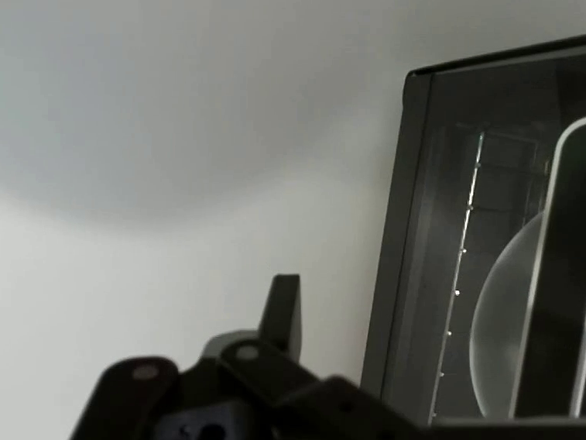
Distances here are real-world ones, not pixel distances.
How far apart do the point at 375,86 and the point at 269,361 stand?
11.49 inches

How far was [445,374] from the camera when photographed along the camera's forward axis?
1.057 ft

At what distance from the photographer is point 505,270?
11.69 inches

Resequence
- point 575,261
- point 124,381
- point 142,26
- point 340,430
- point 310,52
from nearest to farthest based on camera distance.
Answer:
point 340,430 < point 124,381 < point 575,261 < point 142,26 < point 310,52

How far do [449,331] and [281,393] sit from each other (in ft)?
0.805

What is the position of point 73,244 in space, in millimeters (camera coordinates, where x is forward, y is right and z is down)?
(337, -124, 14)

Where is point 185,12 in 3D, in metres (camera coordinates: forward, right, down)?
(0.338, -0.061, -0.120)

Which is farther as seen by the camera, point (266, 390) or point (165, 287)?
point (165, 287)

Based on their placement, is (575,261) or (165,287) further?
(165,287)

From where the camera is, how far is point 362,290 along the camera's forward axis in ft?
1.282

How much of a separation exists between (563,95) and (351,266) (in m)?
0.183

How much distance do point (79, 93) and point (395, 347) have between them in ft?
0.802

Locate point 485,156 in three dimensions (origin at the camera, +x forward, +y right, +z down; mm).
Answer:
(301, 105, -34)

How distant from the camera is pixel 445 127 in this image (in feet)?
1.099

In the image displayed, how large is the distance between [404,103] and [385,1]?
0.218 ft

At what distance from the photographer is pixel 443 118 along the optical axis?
1.105 feet

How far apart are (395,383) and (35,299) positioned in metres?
0.223

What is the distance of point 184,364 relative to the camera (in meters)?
0.362

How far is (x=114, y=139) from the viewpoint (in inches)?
13.23

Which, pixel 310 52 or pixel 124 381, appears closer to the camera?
pixel 124 381

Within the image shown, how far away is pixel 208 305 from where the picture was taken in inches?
14.25

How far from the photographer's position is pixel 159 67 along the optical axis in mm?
338

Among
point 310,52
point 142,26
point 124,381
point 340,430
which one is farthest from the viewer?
point 310,52
